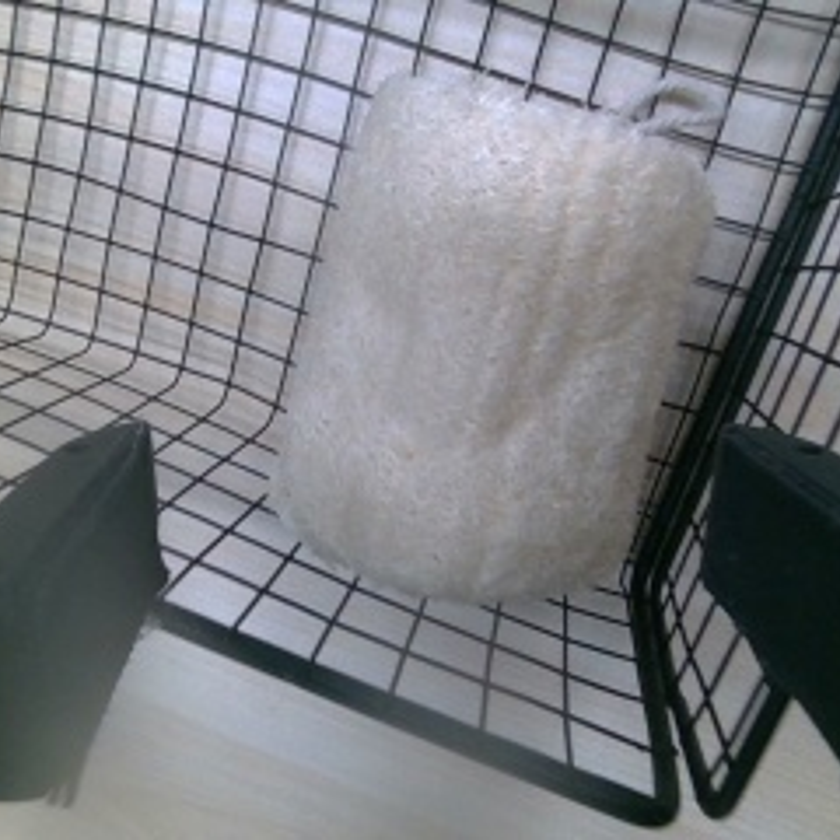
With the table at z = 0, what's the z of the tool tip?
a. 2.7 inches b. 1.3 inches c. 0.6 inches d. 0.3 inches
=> a
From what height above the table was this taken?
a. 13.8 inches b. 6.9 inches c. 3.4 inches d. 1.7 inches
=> b
